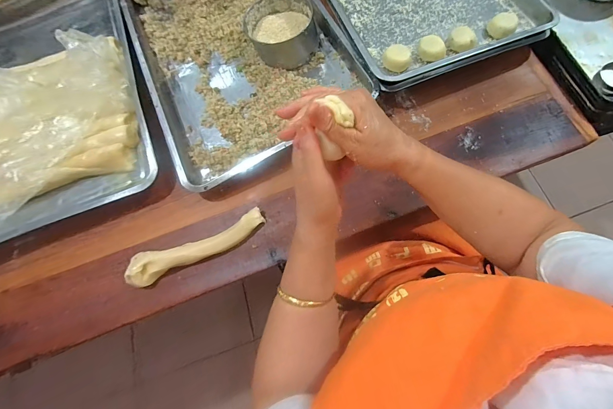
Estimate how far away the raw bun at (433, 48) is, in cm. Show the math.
Opposite edges: (417, 49), (446, 49)
Physical span ~ 5.8 cm
Span in the image = 446 - 417 = 29 px
Focal length ~ 300 px
Depth = focal length * physical span / span in the image = 300 * 5.8 / 29 = 60.0 cm
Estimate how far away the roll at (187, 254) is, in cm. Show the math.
Opposite edges: (124, 278), (263, 216)
Physical span ~ 25.6 cm
Span in the image = sqrt((263 - 124)**2 + (278 - 216)**2) = 152 px
Depth = focal length * physical span / span in the image = 300 * 25.6 / 152 = 50.5 cm
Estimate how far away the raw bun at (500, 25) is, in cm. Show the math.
Opposite edges: (486, 25), (518, 25)
Physical span ~ 6.5 cm
Span in the image = 518 - 486 = 32 px
Depth = focal length * physical span / span in the image = 300 * 6.5 / 32 = 60.9 cm
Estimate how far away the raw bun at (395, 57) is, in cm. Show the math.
Opposite edges: (381, 58), (412, 58)
Physical span ~ 6.0 cm
Span in the image = 412 - 381 = 31 px
Depth = focal length * physical span / span in the image = 300 * 6.0 / 31 = 58.1 cm
